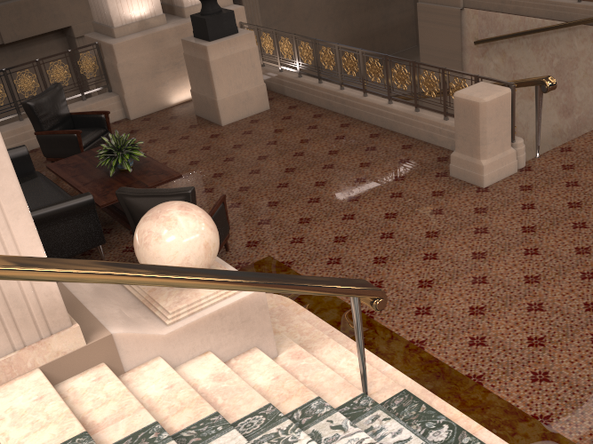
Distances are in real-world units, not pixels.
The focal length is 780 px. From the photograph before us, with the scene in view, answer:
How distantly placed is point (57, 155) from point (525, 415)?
21.0 ft

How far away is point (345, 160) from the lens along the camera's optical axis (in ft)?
27.2

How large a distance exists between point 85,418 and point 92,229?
11.0 feet

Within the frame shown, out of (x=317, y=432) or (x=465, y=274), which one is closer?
(x=317, y=432)

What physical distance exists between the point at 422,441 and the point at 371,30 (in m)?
18.7

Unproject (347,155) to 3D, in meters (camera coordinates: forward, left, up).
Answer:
(8.40, -0.54, 0.69)

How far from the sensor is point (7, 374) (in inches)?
153

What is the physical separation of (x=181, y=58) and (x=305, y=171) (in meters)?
3.41

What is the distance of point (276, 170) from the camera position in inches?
328

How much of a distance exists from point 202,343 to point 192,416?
2.35ft

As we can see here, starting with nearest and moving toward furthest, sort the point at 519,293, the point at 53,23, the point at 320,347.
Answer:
the point at 320,347 < the point at 519,293 < the point at 53,23

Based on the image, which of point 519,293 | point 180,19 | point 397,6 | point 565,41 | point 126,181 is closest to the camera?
point 519,293

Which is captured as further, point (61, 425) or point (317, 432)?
point (317, 432)

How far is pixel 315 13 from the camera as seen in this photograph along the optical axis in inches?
804

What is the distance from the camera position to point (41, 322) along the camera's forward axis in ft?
12.9

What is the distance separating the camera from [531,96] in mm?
12614

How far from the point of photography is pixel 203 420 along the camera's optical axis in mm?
3799

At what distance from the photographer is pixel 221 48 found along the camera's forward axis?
31.3 feet

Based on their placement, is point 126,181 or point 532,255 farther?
point 126,181

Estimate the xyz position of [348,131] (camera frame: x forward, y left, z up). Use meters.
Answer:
(9.02, -0.59, 1.00)

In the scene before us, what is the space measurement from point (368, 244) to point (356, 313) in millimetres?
2345

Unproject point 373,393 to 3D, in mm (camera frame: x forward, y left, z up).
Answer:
(4636, -467, -1035)

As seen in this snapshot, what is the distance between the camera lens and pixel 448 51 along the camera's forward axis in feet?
45.1
